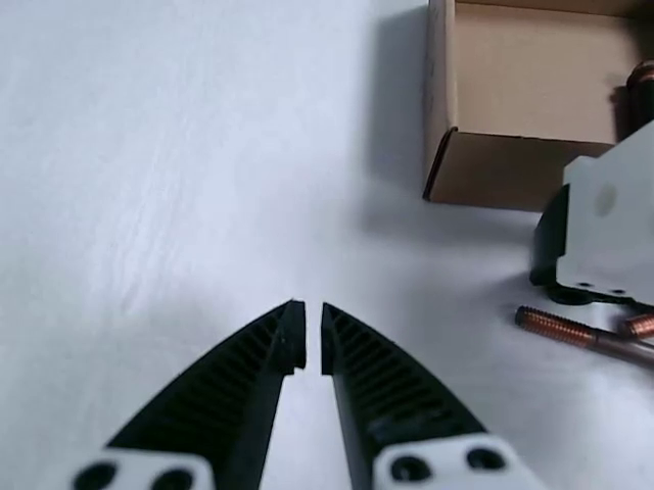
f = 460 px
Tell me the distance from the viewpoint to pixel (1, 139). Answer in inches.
It's 9.6 in away.
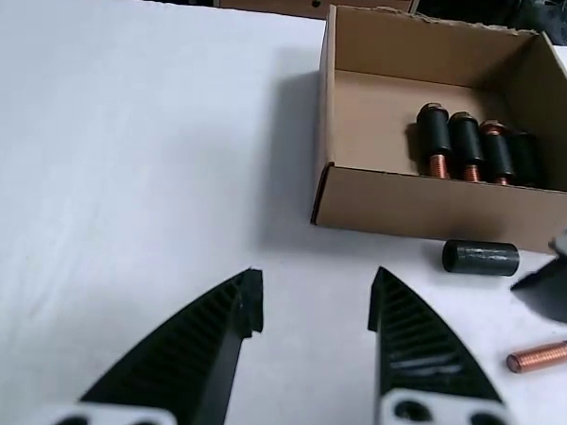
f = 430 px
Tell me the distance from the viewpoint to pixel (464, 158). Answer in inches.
It's 10.9 in away.
